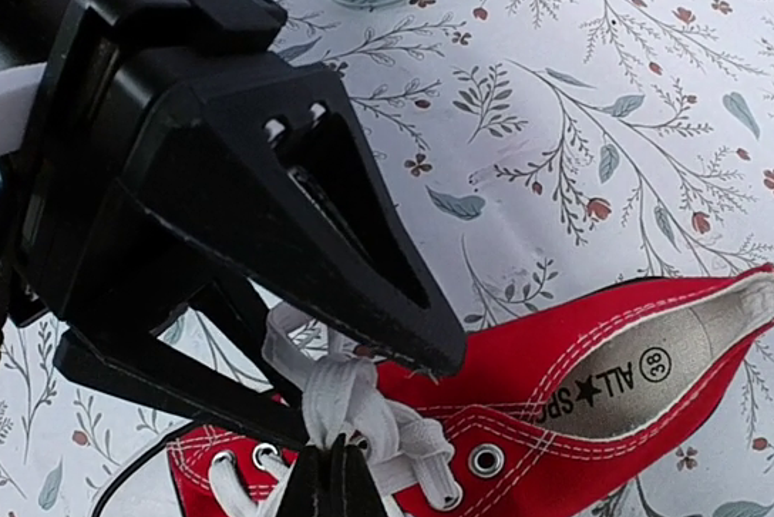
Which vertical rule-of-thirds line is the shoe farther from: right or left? left
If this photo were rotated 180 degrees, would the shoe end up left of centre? yes
